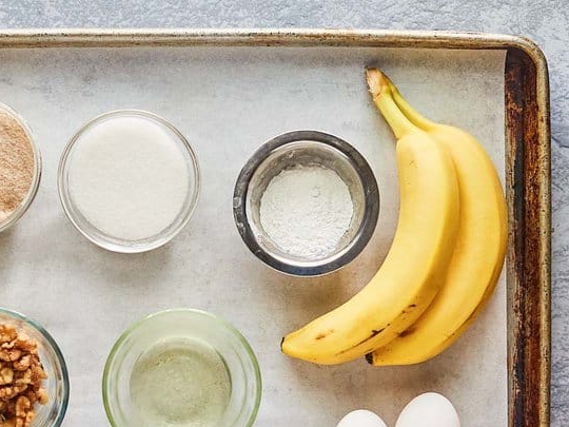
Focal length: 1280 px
Question: Length of the straight line joining the bunch of banana @ (427, 233) and the yellow banana @ (468, 250)?
Answer: approximately 3.2 cm

Question: How far off is the metal bowl @ (306, 157) from whoever took this picture?
Answer: approximately 84.2 cm

Question: What depth would a depth sensor at the camera report for the bunch of banana @ (427, 233)?
Answer: approximately 80.2 cm

Question: Could you work out the distance between the point at (525, 8) and the clear glass bowl of sugar @ (129, 180)?
Answer: approximately 29.6 cm

